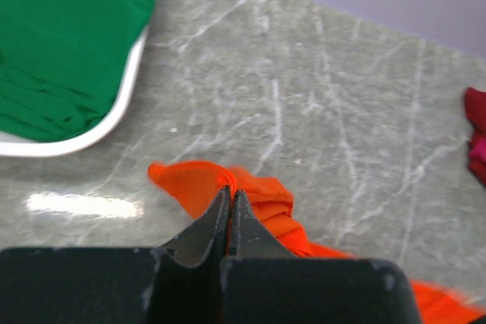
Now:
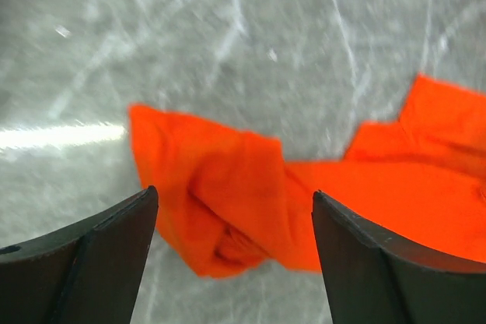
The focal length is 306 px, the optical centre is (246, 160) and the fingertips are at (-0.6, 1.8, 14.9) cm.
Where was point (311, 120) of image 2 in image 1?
[321, 210]
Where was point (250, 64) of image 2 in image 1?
[283, 166]
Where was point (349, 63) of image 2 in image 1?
[351, 174]
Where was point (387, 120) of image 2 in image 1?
[378, 218]
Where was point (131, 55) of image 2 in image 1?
[208, 149]
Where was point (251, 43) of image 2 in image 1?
[285, 153]
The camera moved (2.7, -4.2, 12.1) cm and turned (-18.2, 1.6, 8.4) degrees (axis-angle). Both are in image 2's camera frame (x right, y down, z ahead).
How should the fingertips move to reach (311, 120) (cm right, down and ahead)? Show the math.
Same point in image 1: (321, 210)
Lens distortion: small, but there's too little parallax to triangulate reliably
Estimated depth ≈ 30.7 cm
Right of the camera = (x - centre x) · depth / focal length = (311 - 246) · 30.7 / 306 = 6.5 cm
Down from the camera = (y - centre y) · depth / focal length = (120 - 160) · 30.7 / 306 = -4.0 cm
From the fingertips = (right, down, depth) - fingertips = (6.5, -4.0, 30.7) - (-0.6, 1.8, 14.9) = (7.1, -5.8, 15.8) cm
Between the fingers? no
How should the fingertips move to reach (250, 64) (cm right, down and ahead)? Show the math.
Same point in image 1: (283, 166)
Lens distortion: small
Corrected for the turn = (283, 166) rotated by (18.2, -1.6, -8.4) degrees = (269, 61)
Shift in x = 269 - 250 = 19 px
Pixels from centre = 269 - 246 = 23 px
Depth = (focal length · move right - pixels from centre · move ahead) / shift = (306 · 2.7 - 23 · 12.1) / 19 = (826.2 - 278.3) / 19 = 547.9 / 19 = 28.8 cm
Right of the camera = (x - centre x) · depth / focal length = (250 - 246) · 28.8 / 306 = 0.4 cm
Down from the camera = (y - centre y) · depth / focal length = (64 - 160) · 28.8 / 306 = -9.0 cm
From the fingertips = (right, down, depth) - fingertips = (0.4, -9.0, 28.8) - (-0.6, 1.8, 14.9) = (1.0, -10.8, 13.9) cm
Between the fingers? no
